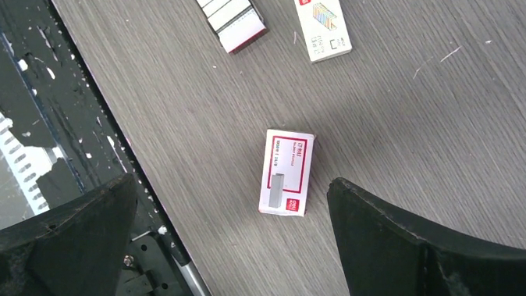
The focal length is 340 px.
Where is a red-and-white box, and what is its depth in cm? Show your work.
Pixel: (289, 147)
Edges: (281, 215), (291, 132)
Size in the image = √((291 - 281)² + (215 - 132)²) = 84 px
True size ≈ 6.6 cm
Distance from the camera = focal length × true size / size in the image = 340 × 6.6 / 84 = 26.7 cm
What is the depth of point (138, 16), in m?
0.299
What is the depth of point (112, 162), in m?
0.319
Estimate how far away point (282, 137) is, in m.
0.262
